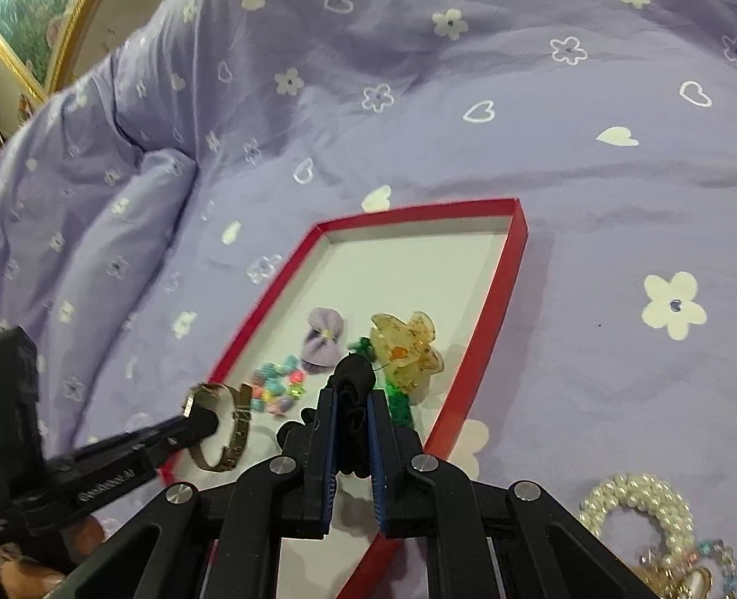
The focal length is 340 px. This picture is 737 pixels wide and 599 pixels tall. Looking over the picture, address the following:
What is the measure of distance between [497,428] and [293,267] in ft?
0.796

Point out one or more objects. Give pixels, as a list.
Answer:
- pearl bracelet [636,502]

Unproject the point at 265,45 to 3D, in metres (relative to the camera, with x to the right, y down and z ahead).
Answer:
(-0.142, -0.374, 0.373)

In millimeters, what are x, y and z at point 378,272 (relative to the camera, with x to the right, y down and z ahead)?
(8, -22, 275)

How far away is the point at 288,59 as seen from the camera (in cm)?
38.3

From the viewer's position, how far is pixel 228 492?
69 millimetres

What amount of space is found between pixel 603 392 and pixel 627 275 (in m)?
0.072

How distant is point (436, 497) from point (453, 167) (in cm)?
28.2

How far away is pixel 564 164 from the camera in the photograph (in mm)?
214

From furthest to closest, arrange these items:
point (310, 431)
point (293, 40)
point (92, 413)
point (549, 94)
1. point (92, 413)
2. point (293, 40)
3. point (549, 94)
4. point (310, 431)

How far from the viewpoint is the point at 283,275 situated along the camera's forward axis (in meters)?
0.318

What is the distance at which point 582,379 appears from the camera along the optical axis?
0.139m

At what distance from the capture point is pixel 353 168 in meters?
0.372

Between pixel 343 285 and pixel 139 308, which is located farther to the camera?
pixel 139 308

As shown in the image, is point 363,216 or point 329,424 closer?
point 329,424

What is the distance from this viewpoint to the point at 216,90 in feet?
1.508

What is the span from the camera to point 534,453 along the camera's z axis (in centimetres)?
13.1

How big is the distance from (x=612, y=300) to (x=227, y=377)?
0.298 meters
